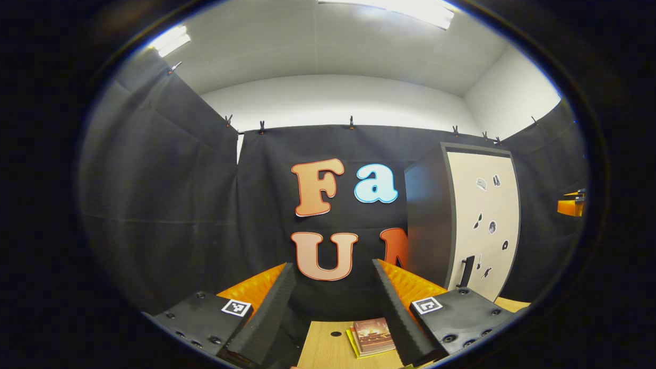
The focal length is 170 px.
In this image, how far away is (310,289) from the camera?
0.753 meters

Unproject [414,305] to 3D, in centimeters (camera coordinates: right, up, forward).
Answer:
(4.6, -7.4, 6.0)

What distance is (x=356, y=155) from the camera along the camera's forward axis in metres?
0.948

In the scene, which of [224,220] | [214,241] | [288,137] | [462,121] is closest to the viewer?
[214,241]

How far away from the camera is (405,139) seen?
0.974 m

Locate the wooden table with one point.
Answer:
(326, 354)

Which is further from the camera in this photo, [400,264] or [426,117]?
[426,117]

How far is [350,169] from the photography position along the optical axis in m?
0.925

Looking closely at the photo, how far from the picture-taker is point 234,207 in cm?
80.2

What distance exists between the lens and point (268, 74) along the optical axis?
1598 mm

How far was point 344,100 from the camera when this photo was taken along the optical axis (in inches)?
59.25

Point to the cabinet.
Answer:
[480, 221]

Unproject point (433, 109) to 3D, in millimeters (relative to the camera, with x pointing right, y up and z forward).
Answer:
(1216, 988, 1501)

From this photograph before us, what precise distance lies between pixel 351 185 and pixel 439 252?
1.952ft

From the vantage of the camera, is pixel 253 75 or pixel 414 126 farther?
pixel 253 75

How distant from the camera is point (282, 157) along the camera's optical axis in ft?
3.125

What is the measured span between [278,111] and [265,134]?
635 millimetres

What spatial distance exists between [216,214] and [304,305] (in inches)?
28.87

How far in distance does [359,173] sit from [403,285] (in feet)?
2.781
